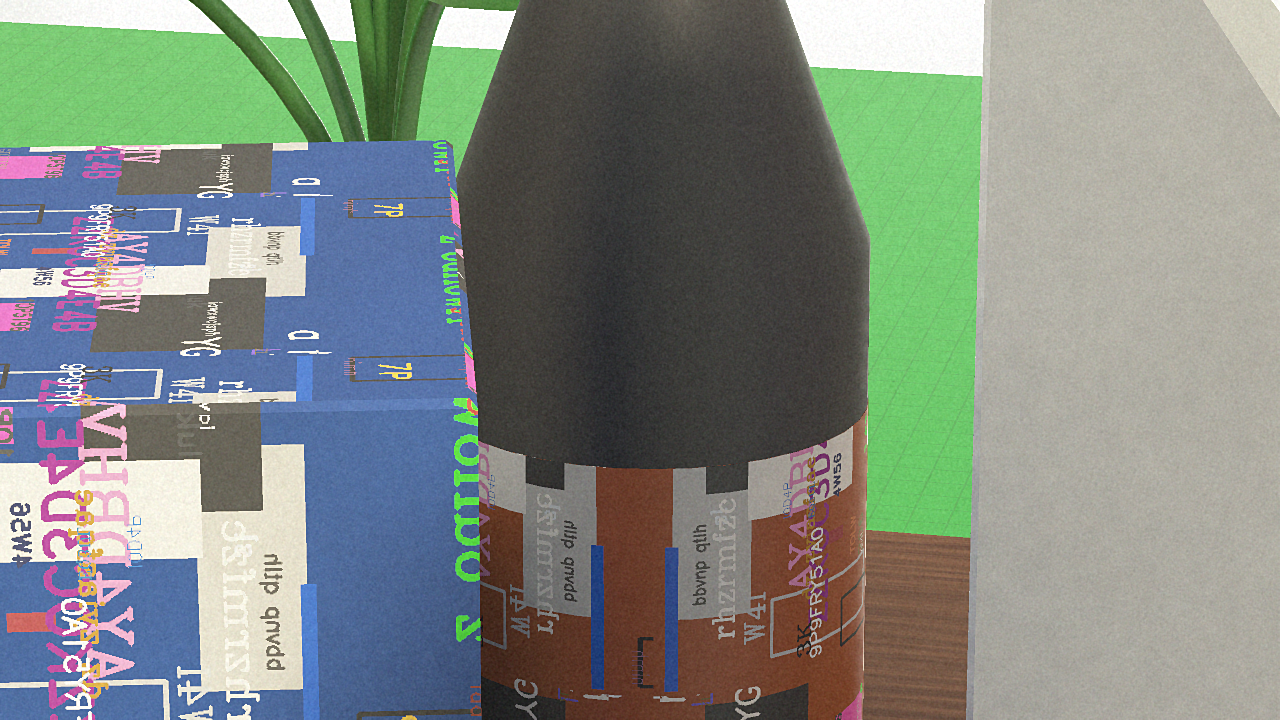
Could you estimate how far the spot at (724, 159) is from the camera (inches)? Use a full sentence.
The spot at (724, 159) has a depth from the camera of 23.0 inches.
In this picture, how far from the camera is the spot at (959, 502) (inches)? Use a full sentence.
In camera coordinates, the spot at (959, 502) has a depth of 144.6 inches.
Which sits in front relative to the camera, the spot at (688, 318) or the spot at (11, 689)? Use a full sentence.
Of the two, the spot at (688, 318) and the spot at (11, 689), the one nearest the camera is the spot at (11, 689).
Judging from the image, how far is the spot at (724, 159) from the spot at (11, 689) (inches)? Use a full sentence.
The distance from the spot at (724, 159) to the spot at (11, 689) is 7.4 inches.
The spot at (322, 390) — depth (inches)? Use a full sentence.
Looking through the camera, the spot at (322, 390) is about 16.4 inches away.
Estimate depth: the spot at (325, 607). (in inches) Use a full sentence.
The camera's distance to the spot at (325, 607) comes out to 16.5 inches.
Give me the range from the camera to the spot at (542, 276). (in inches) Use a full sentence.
The spot at (542, 276) lies at roughly 23.1 inches from the camera.
